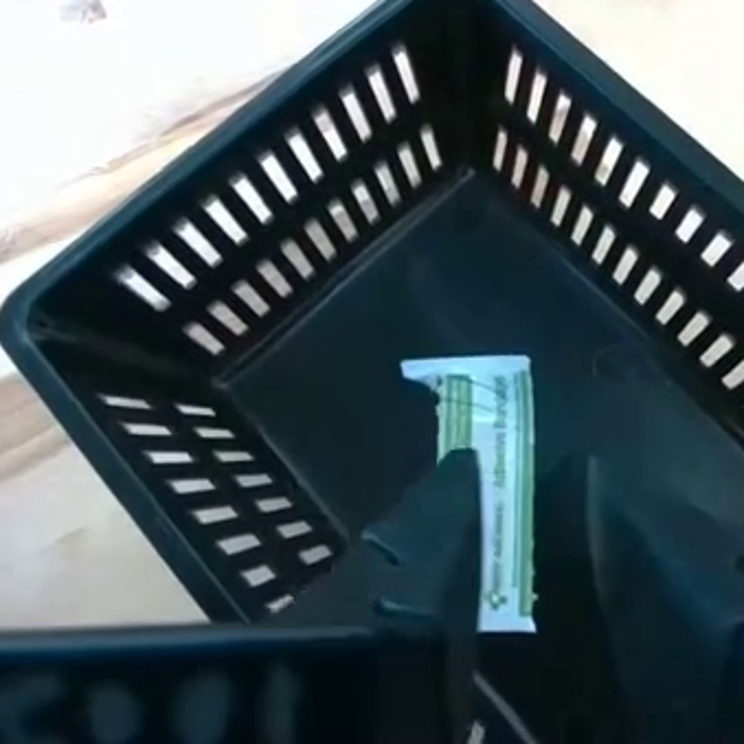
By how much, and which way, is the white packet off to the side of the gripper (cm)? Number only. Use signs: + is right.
-1.0

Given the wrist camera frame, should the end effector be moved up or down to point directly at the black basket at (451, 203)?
up

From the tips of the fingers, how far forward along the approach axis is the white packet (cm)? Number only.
5.6

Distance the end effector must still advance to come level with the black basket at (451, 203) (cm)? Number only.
8.5

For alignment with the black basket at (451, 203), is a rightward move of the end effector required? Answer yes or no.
no

